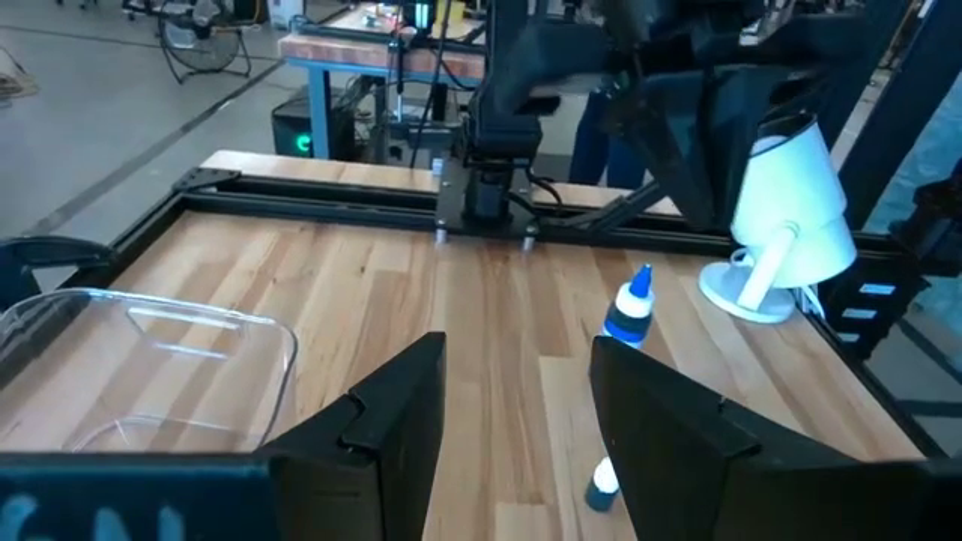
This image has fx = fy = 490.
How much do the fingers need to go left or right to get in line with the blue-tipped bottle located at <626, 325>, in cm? right: 10.1 centimetres
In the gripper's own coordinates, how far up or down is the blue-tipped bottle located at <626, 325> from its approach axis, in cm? down: 11.3 centimetres
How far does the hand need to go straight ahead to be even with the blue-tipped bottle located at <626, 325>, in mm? roughly 252 millimetres
